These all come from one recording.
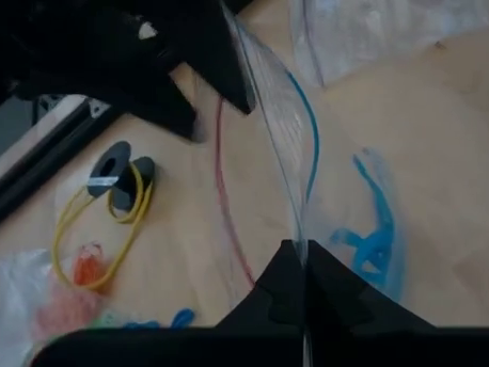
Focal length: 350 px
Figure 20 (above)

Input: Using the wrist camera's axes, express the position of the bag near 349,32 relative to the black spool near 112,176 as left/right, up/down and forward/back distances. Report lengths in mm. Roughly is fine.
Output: right by 238 / up by 139 / back by 17
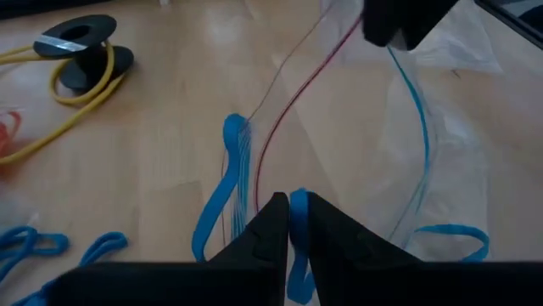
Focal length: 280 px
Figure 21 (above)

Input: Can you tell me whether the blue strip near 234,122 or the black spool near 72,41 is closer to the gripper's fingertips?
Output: blue strip
